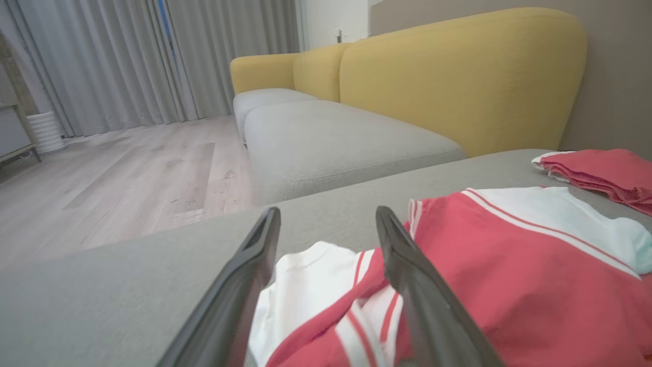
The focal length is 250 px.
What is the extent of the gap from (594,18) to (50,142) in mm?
3690

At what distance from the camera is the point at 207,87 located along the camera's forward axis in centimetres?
315.8

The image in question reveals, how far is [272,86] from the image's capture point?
2556 millimetres

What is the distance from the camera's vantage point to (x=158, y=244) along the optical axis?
1.002 feet

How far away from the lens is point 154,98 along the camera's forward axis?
299.4cm

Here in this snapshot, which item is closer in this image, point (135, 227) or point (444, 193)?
point (444, 193)

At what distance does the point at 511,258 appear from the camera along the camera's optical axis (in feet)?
0.637

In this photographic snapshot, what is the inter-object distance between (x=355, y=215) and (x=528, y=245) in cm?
17.9

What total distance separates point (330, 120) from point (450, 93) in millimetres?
398

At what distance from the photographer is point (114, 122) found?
2.946 metres

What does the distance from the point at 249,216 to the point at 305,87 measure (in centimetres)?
212.0

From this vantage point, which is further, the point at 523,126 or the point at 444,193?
the point at 523,126

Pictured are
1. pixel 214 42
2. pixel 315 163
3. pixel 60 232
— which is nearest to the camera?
pixel 315 163

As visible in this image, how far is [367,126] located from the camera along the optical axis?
0.810 m

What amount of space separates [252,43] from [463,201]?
3.638m

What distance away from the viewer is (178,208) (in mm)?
1176

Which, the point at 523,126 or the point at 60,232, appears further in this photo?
the point at 60,232

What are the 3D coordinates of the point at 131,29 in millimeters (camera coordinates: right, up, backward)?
(-2187, 1853, -2654)

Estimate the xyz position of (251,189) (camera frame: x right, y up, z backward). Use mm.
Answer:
(-395, 31, -1307)

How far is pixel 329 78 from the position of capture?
1.661 metres

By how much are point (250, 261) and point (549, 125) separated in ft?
3.047

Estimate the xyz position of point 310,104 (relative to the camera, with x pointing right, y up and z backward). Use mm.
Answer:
(-83, 467, -1275)

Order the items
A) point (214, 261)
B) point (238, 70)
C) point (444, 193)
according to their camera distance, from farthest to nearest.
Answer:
point (238, 70) > point (444, 193) > point (214, 261)
